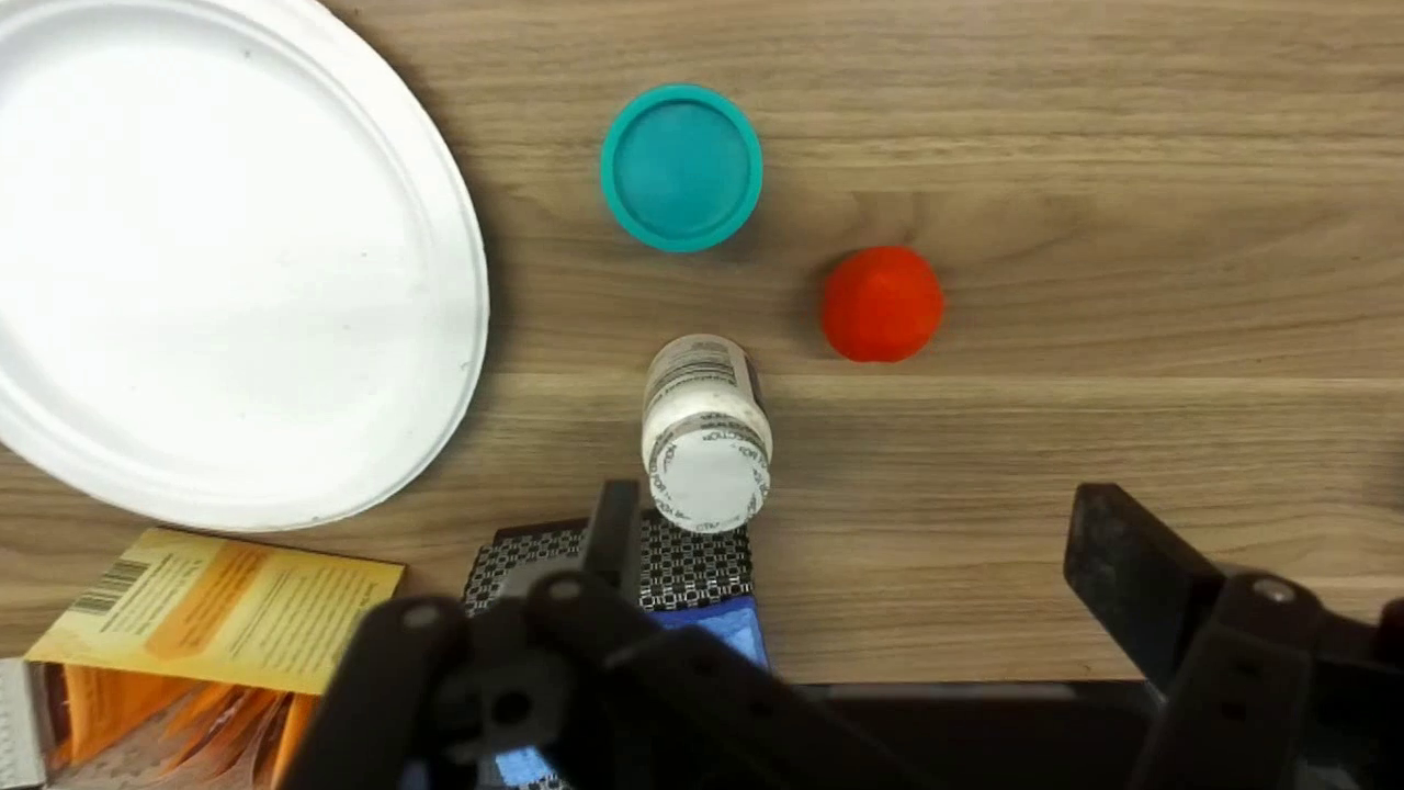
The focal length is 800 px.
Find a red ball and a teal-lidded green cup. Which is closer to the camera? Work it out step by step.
Red ball: at (881, 303), depth ≈ 28.2 cm
Teal-lidded green cup: at (681, 167), depth ≈ 25.1 cm
Depths: 25.1 < 28.2
Closer: teal-lidded green cup
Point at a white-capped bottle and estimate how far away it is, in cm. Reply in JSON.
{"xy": [709, 439], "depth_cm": 25.1}
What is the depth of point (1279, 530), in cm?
37.9
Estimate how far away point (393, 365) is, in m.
0.323
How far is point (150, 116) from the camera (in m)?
0.283
